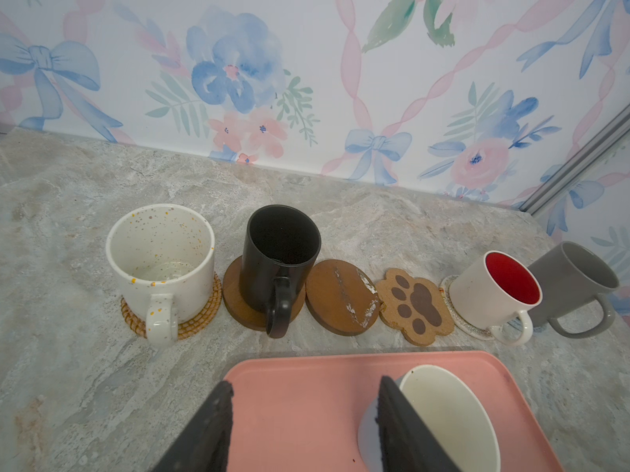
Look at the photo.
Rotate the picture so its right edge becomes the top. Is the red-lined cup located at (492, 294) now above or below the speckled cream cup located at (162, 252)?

above

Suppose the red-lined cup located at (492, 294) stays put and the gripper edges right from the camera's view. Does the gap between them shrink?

yes

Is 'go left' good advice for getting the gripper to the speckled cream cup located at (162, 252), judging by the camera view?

yes

